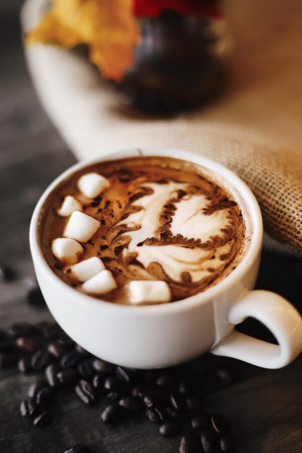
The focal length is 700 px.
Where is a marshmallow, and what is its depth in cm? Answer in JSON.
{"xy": [149, 292], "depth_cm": 26.8}
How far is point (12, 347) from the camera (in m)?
0.328
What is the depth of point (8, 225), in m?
0.394
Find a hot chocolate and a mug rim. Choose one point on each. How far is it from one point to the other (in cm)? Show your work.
Hot chocolate: at (144, 230), depth ≈ 29.8 cm
Mug rim: at (176, 304), depth ≈ 26.1 cm
Offset in the image plane ≈ 3.0 cm
Depth offset = 29.8 - 26.1 = 3.7 cm
Total distance = √(offset in the image plane² + depth offset²) = √(3.0² + 3.7²) = 4.8 cm
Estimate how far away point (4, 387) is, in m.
0.312
